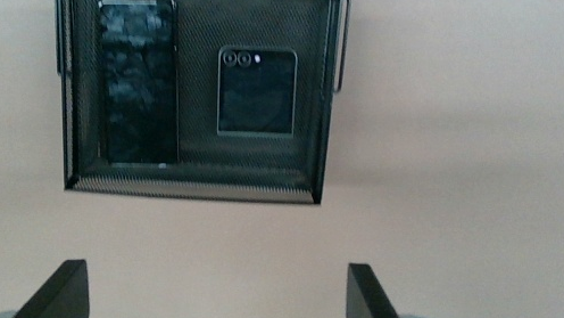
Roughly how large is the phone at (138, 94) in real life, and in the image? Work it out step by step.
True size ~ 15.6 cm
Edges: (138, 0), (139, 162)
Size in the image = sqrt((139 - 138)**2 + (162 - 0)**2) = 162 px
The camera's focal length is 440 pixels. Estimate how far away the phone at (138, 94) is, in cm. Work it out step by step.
Distance from the camera = focal length * true size / size in the image = 440 * 15.6 / 162 = 42.4 cm
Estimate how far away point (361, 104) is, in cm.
55.5
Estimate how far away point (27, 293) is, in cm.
60.5
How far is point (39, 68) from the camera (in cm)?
54.1
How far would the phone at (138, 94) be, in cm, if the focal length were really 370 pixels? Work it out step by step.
Distance from the camera = focal length * true size / size in the image = 370 * 15.6 / 162 = 35.6 cm
